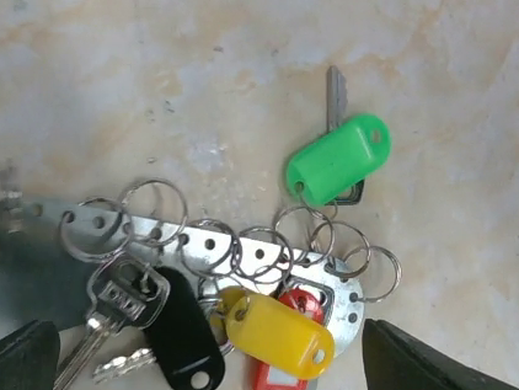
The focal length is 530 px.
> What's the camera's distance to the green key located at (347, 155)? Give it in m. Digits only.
0.202
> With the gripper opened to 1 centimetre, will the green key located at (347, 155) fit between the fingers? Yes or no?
no
